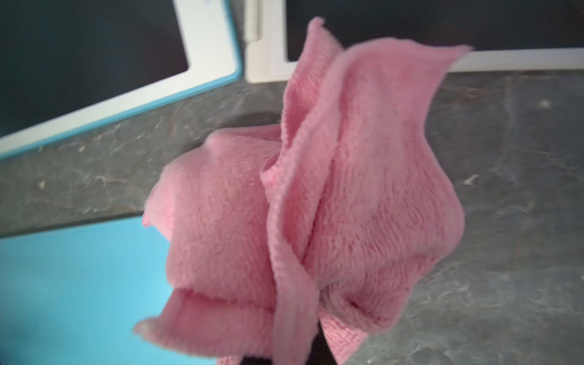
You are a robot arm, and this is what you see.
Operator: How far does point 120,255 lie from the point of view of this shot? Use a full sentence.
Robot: Relative to the camera, point 120,255 sits at a depth of 14 centimeters.
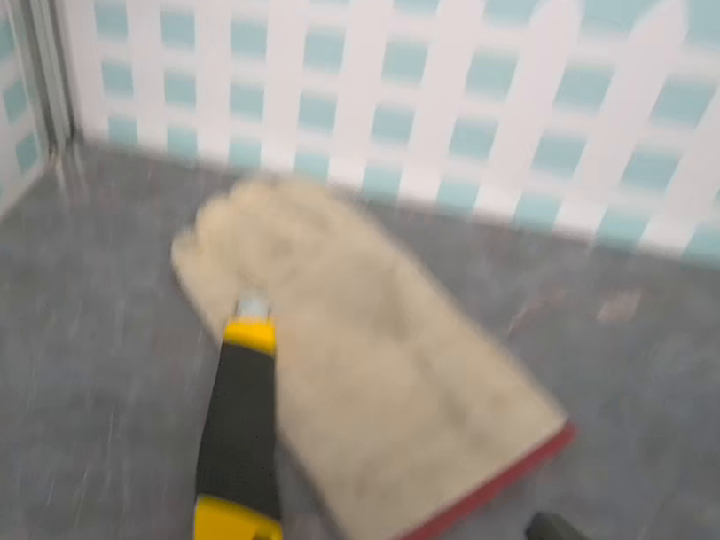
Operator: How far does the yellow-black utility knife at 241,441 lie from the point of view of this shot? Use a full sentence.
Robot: Relative to the camera, the yellow-black utility knife at 241,441 sits at a depth of 28 centimeters.
